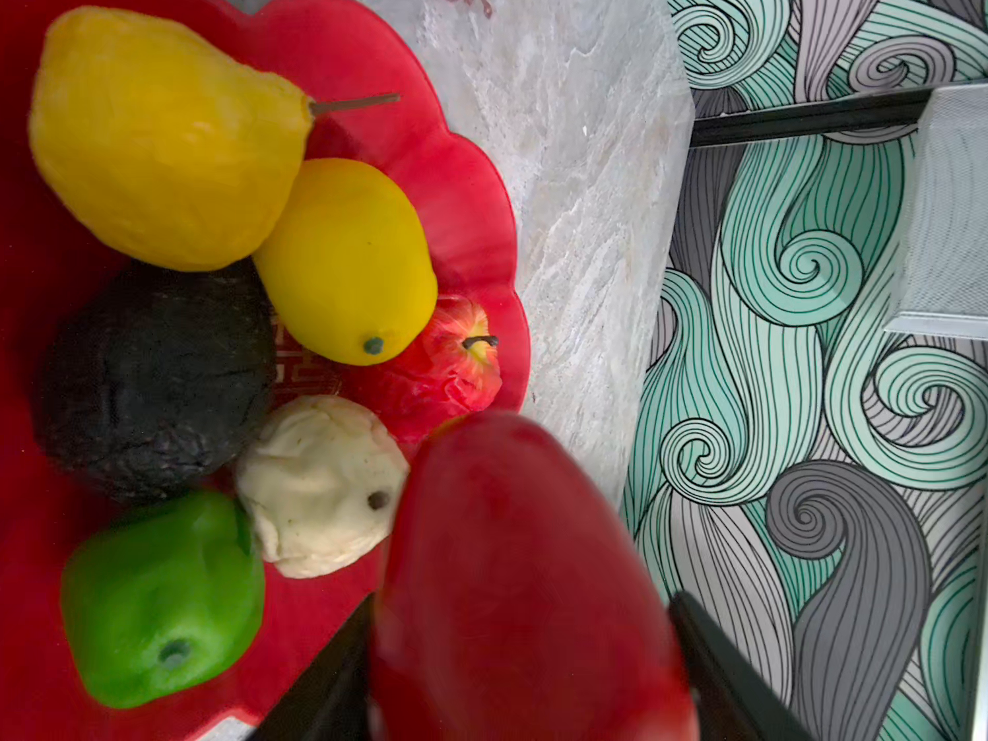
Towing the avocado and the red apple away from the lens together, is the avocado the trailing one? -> yes
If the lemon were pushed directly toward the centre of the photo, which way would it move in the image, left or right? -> right
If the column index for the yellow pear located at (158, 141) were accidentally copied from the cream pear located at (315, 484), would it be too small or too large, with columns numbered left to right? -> too large
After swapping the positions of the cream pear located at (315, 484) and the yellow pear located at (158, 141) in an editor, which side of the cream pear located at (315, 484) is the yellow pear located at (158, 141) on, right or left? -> right
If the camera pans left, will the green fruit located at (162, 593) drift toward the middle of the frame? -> yes
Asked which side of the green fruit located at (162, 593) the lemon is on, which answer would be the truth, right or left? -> right
